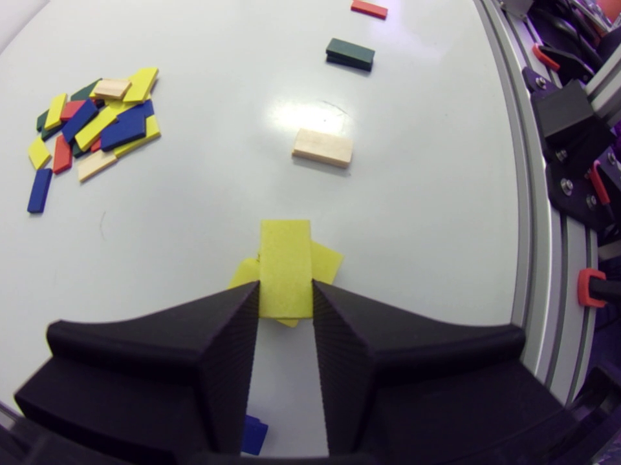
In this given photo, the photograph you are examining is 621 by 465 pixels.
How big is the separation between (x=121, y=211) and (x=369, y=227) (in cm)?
17.5

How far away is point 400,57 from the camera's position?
242 mm

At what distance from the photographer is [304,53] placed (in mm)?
233

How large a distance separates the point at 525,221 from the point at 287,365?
0.208 m

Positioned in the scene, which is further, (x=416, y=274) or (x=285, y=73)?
(x=285, y=73)

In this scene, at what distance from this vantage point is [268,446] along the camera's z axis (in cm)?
14.8

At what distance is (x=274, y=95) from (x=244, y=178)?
78 mm

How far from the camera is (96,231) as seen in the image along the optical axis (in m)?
0.176

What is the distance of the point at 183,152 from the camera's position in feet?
0.648

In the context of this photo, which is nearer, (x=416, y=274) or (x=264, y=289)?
(x=264, y=289)

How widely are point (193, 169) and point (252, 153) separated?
45mm

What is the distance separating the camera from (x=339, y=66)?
231mm

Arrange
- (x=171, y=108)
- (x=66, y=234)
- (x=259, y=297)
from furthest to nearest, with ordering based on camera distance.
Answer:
1. (x=171, y=108)
2. (x=66, y=234)
3. (x=259, y=297)

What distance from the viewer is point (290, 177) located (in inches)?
7.76

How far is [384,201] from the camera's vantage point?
0.646 ft

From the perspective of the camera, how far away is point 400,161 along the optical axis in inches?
8.14

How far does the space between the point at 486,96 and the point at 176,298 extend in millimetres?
329

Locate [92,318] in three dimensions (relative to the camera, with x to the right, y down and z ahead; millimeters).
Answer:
(-152, 65, 160)

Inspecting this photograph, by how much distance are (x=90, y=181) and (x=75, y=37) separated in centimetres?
28.4

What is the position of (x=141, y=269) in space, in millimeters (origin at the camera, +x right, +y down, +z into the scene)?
(-111, 27, 172)

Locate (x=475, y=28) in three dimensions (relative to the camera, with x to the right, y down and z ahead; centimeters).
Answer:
(23.4, -26.9, 28.1)

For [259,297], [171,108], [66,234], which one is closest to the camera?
[259,297]
